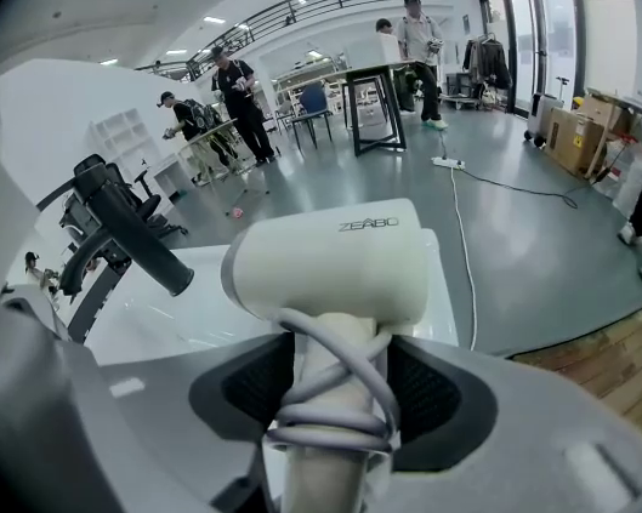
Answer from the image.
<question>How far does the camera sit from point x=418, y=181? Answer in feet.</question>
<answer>3.3 ft or so.</answer>
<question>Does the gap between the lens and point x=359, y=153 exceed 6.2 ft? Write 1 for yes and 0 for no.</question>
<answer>0</answer>
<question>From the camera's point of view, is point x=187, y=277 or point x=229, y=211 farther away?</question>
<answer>Point x=229, y=211 is the more distant one.</answer>
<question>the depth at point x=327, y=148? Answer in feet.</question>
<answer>It's 6.4 ft away.</answer>
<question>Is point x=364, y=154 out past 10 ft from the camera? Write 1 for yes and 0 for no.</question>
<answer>0</answer>
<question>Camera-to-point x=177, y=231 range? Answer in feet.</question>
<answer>Its depth is about 5.7 ft.</answer>
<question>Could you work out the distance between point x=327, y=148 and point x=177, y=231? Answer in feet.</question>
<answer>Looks like 6.3 ft.</answer>
